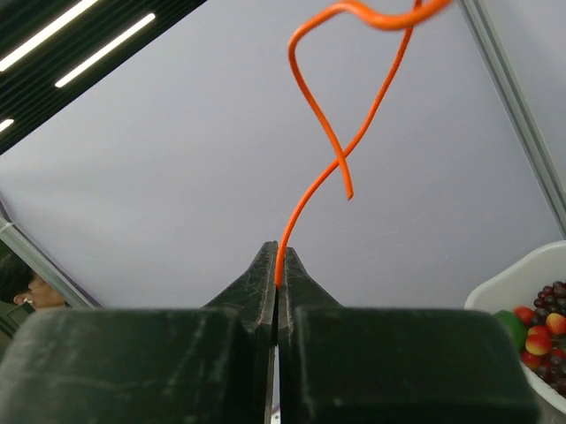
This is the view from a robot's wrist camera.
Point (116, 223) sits 727 mm from the camera.
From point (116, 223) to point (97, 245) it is 62 mm.
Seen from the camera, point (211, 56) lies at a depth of 676 mm.
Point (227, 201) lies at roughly 751 mm from the camera.
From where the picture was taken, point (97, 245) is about 732 mm away.
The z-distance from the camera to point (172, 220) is 743 mm.
